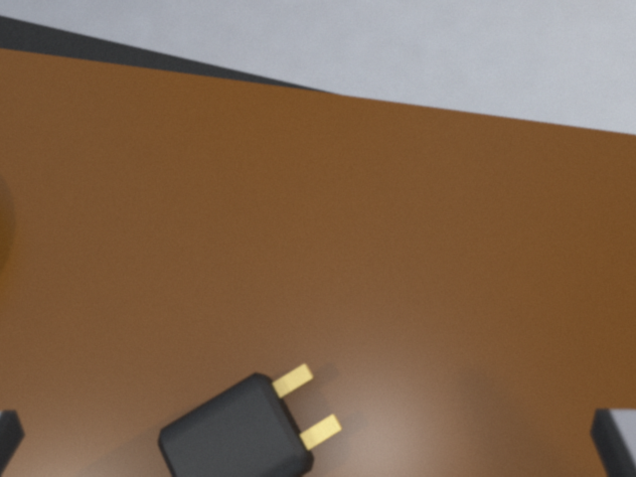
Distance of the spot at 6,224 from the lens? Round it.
Looks like 0.30 m.
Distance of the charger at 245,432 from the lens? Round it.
Looks like 0.23 m.
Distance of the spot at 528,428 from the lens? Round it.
Looks like 0.24 m.
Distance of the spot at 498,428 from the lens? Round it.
Looks like 0.24 m.
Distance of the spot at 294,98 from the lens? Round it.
Looks like 0.30 m.
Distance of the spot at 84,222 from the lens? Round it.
Looks like 0.29 m.
